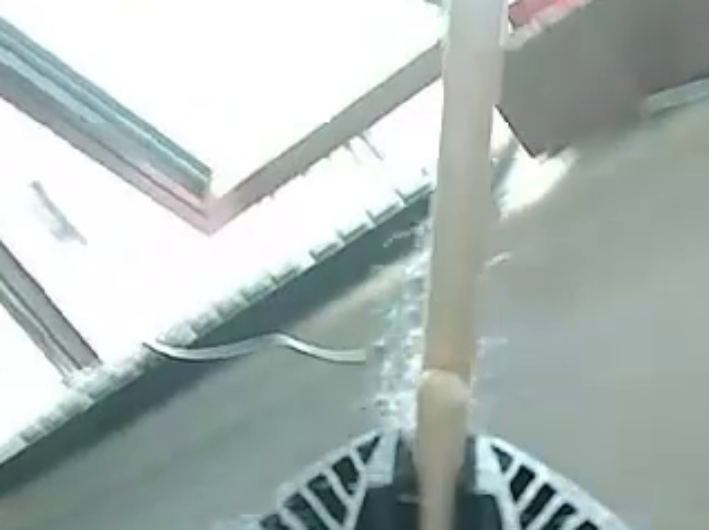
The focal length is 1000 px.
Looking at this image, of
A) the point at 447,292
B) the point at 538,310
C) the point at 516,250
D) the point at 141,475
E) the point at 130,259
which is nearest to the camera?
the point at 447,292

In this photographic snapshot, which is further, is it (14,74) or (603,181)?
(14,74)

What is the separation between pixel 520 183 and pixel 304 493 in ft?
1.16

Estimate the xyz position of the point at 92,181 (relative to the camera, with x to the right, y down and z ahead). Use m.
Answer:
(-0.211, -0.068, 0.860)

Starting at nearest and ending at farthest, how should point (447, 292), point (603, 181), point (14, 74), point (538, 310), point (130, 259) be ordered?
point (447, 292), point (603, 181), point (538, 310), point (14, 74), point (130, 259)

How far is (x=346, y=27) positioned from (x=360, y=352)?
0.34 metres

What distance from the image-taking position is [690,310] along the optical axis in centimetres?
46.9

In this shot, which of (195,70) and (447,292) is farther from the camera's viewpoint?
(195,70)

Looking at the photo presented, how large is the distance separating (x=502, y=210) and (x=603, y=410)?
134 millimetres

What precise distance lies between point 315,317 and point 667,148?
0.690 ft

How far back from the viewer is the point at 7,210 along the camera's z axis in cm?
87.3

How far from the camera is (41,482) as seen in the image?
697 mm

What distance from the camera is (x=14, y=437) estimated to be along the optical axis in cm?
70.6

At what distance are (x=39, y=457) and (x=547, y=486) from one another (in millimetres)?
621

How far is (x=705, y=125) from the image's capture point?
1.307 feet

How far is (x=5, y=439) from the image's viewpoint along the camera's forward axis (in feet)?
2.36

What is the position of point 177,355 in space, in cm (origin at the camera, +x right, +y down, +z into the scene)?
(-9.9, 5.1, 58.8)

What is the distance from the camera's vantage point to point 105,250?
2.916 feet

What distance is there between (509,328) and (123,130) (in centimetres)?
43.9

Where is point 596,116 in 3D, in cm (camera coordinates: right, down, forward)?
(10.4, -6.4, 42.5)

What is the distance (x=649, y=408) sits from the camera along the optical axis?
1.655 feet

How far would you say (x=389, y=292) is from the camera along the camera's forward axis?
50.2 centimetres

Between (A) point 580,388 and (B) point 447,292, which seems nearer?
(B) point 447,292
